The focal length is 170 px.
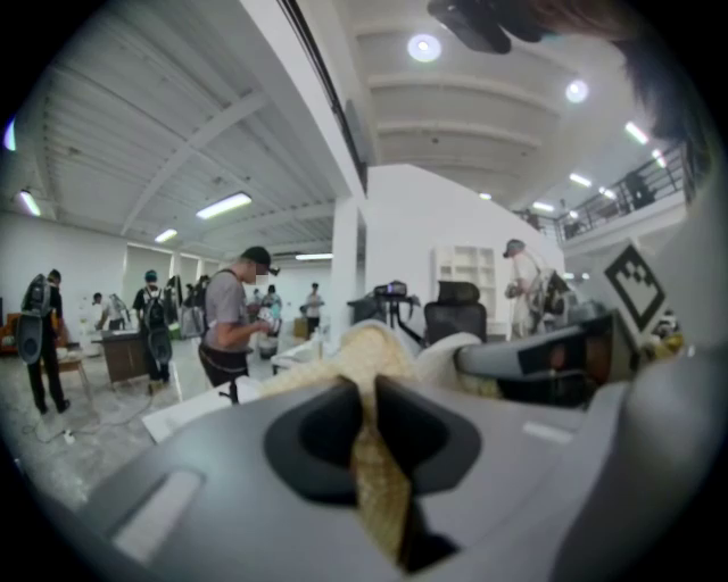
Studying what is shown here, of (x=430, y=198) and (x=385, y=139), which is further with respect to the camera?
(x=385, y=139)

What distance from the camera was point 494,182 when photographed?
177.39 inches

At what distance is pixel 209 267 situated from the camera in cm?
444.3

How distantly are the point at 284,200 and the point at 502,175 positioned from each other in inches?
279.92

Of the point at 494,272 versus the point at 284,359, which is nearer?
the point at 284,359

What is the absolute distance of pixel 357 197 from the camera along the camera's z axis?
2.242 m

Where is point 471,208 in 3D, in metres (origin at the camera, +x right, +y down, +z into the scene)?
(1.942, -1.516, 2.649)

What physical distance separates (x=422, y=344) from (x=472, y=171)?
6.541 meters

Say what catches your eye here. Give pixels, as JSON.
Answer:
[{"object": "cloth", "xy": [378, 479]}]

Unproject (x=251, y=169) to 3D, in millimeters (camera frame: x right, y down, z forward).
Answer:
(-1391, -1504, 1622)

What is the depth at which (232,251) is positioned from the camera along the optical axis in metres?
4.657

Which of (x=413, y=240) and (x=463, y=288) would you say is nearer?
(x=463, y=288)

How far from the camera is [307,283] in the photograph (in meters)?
5.502

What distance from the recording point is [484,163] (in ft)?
13.999

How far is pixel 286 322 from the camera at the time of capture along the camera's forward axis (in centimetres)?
541.2

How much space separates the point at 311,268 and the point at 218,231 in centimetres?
293.3

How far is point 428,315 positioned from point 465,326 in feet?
0.977

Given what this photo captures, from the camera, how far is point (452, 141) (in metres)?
3.697
